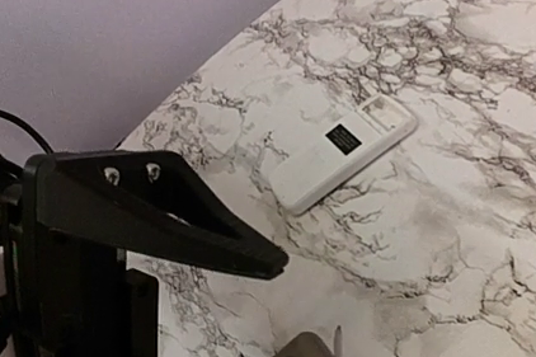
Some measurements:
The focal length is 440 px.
**Question:** If the photo were rotated 180 degrees, which side would the remote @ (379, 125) end up on, right or left? Answer in JSON.
**Answer:** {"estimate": "left"}

**Question:** Which side edge of the image, left or right, would the remote reach first if pushed sideways along the shortest route out? Answer in JSON.
**Answer:** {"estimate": "right"}

